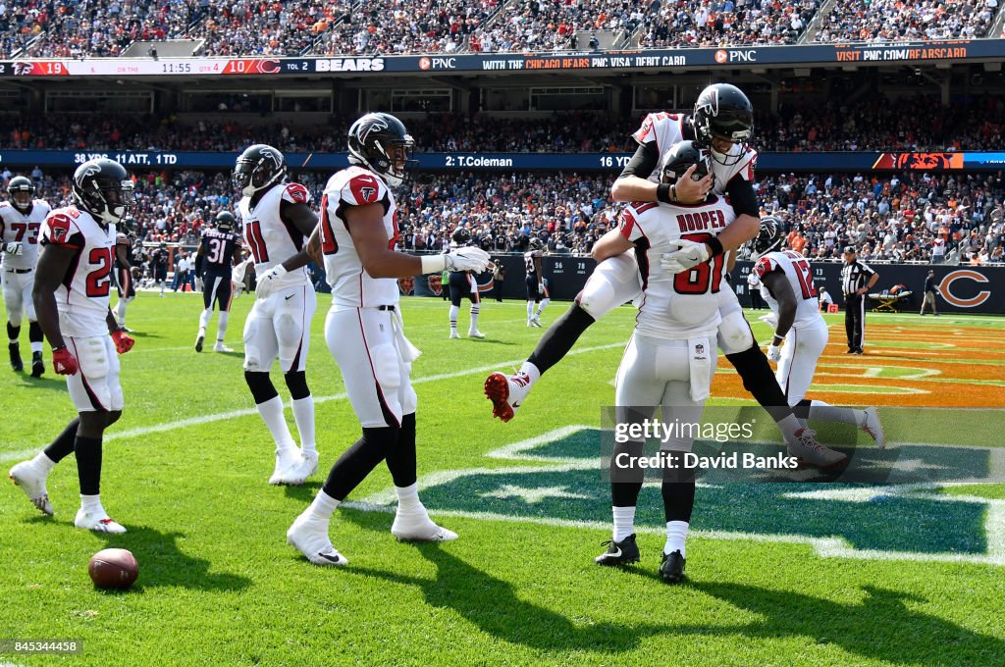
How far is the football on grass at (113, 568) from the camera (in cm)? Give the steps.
Edges: (87, 568), (138, 568)
Physical span ≈ 20.5 cm
Span in pixels = 138 - 87 = 51 px
Focal length ≈ 1030 px
Depth = focal length * physical span / span in pixels = 1030 * 20.5 / 51 = 414.0 cm
